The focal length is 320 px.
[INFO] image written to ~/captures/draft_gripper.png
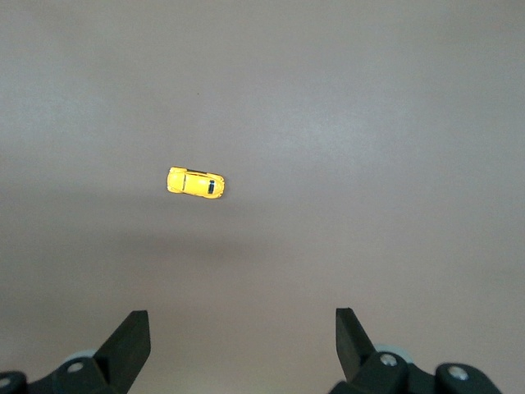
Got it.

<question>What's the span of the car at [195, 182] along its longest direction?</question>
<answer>Around 10.5cm.</answer>
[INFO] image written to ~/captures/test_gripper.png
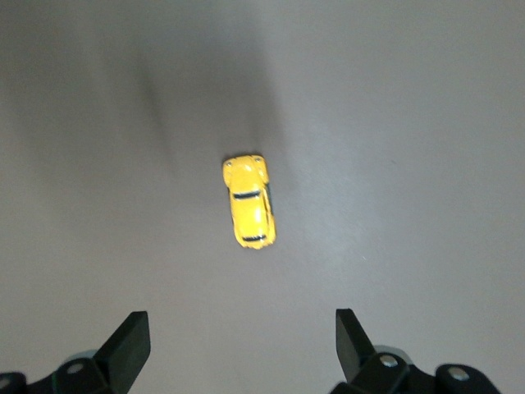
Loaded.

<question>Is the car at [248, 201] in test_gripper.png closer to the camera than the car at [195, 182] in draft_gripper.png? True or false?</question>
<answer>True.</answer>
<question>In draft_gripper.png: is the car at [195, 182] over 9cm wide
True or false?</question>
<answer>False.</answer>
